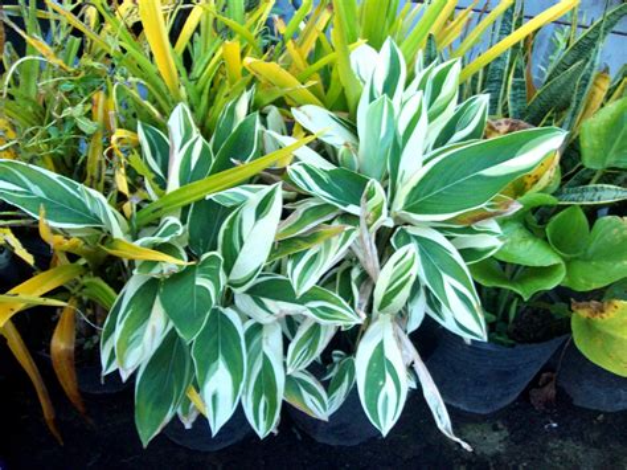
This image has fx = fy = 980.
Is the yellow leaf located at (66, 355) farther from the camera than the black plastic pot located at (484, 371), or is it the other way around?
Looks like the black plastic pot.
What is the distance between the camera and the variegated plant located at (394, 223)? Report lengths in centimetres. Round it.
About 118 centimetres.
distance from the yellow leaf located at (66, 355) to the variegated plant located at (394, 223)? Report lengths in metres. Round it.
Just about 0.42 metres.
